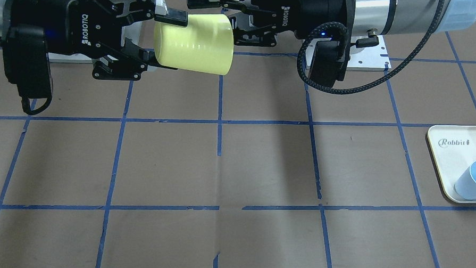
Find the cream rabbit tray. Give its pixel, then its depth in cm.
(453, 148), 95.4 cm
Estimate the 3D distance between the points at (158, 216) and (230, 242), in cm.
17.6
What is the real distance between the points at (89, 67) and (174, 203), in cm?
48.4
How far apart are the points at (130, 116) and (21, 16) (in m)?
0.595
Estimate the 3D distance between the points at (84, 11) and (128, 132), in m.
0.560
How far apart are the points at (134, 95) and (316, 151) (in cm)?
50.6
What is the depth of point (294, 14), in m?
0.434
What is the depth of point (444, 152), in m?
0.951
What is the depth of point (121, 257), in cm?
79.0
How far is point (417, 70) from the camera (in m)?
1.094
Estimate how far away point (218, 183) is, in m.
0.879
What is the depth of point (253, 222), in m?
0.837
